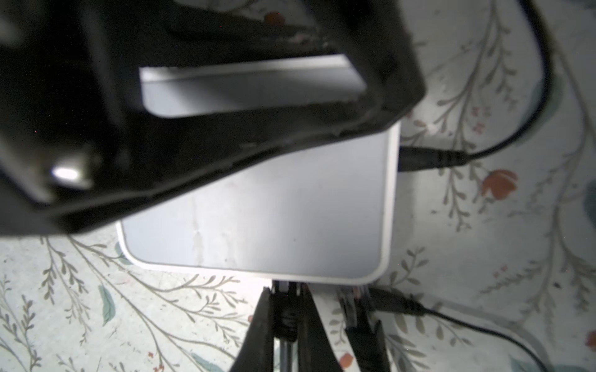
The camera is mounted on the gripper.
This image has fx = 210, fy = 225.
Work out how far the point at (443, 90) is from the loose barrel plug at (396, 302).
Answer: 8.2 centimeters
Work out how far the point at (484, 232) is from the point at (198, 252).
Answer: 11.5 centimeters
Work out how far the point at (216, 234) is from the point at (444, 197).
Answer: 9.1 centimeters
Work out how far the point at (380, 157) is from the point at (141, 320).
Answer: 15.2 centimeters
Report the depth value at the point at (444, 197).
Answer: 8.4 centimeters
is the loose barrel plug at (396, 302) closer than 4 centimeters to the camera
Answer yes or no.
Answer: No
